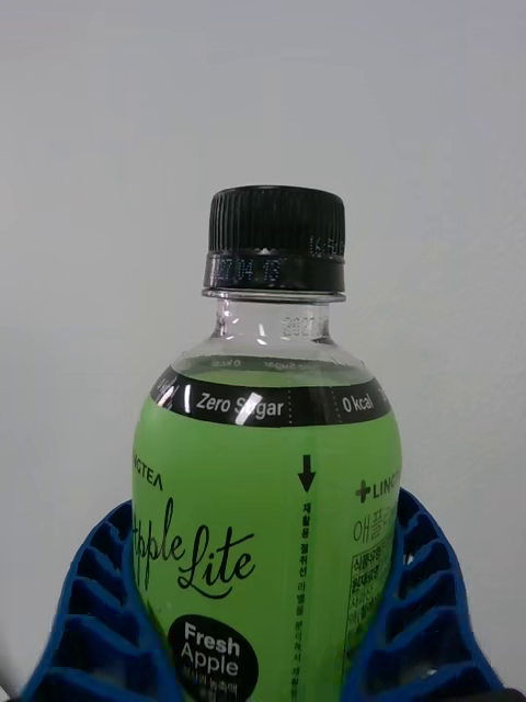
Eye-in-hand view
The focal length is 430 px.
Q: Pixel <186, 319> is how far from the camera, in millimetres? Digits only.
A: 285
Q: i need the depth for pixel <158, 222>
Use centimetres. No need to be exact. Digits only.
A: 29
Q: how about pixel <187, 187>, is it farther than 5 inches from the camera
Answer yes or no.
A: yes
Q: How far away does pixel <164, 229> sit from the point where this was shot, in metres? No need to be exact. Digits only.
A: 0.29
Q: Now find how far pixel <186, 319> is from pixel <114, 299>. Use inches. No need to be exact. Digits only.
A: 3
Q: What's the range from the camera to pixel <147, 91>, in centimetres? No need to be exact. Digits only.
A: 29
